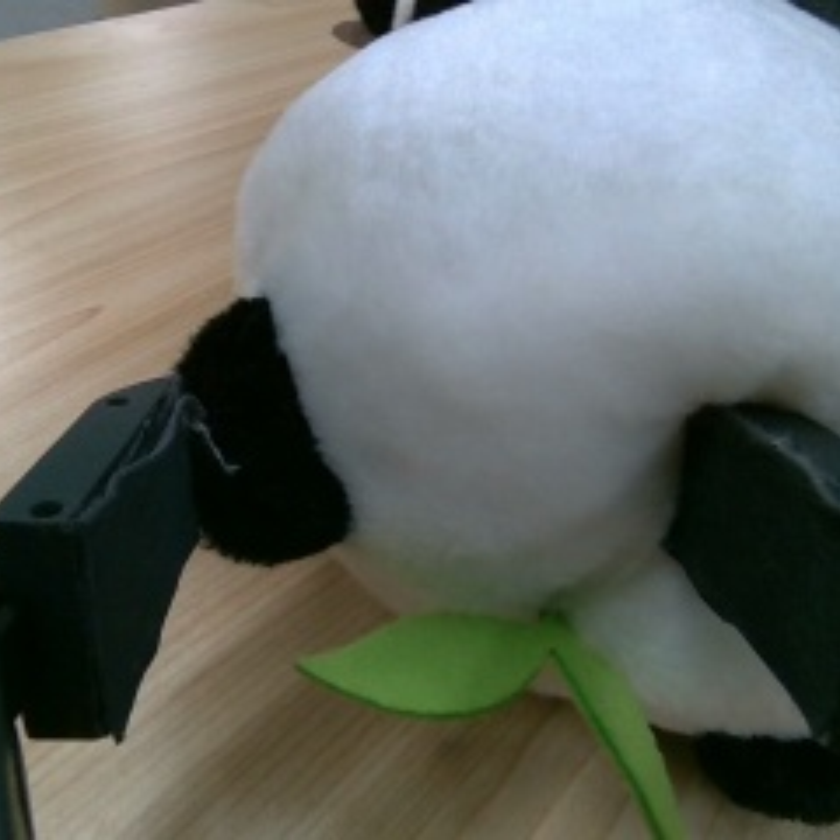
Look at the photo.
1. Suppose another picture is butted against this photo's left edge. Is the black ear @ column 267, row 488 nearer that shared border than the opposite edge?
Yes
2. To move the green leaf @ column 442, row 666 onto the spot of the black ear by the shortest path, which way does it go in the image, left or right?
Left
